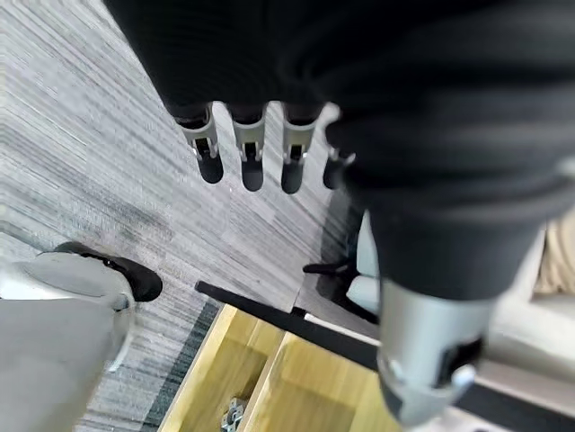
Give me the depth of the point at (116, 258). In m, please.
0.502 m
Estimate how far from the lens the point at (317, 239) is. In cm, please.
78.1 cm
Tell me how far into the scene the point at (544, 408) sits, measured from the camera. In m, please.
0.158 m
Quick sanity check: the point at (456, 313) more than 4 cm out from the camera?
yes
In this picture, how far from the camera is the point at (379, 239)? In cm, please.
7.0 cm
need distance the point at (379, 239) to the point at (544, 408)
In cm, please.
18.1 cm
